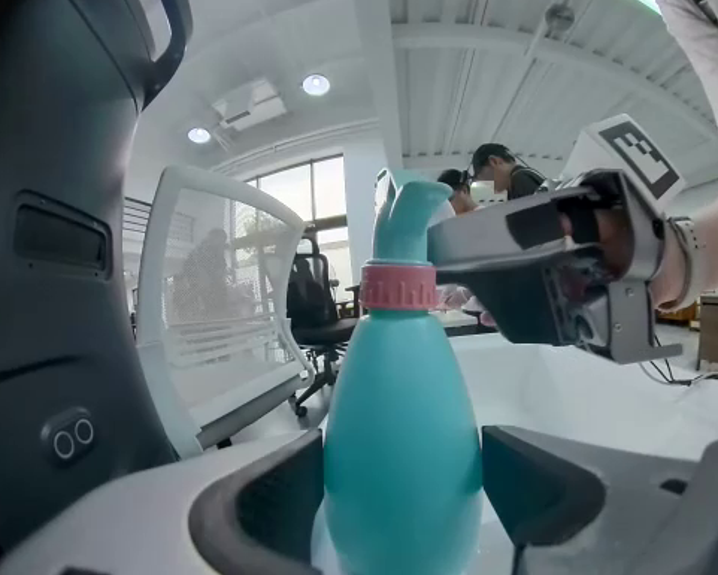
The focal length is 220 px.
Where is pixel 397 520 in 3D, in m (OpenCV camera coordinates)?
(0.012, 0.096, 0.063)

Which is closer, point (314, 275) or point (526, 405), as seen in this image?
point (526, 405)

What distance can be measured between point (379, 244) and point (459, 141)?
3423 millimetres

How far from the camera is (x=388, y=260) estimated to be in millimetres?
98

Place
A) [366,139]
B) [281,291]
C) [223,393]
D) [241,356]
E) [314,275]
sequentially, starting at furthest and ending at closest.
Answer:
[366,139] → [314,275] → [281,291] → [241,356] → [223,393]

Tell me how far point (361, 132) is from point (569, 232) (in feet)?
18.793

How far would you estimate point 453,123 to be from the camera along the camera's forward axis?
2.280m

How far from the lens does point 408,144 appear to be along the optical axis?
279.7cm

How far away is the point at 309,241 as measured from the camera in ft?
5.945

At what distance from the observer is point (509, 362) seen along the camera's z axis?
42.7 cm

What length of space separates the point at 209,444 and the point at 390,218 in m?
0.485

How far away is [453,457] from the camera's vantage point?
70 mm

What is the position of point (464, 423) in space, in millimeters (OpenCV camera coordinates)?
(44, 58, 78)

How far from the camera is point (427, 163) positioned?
3051 mm

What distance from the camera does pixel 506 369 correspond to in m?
0.424

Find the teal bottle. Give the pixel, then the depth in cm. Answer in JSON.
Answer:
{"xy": [400, 435], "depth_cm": 7.3}

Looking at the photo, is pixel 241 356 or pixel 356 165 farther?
pixel 356 165

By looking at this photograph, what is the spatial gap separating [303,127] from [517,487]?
5863 millimetres
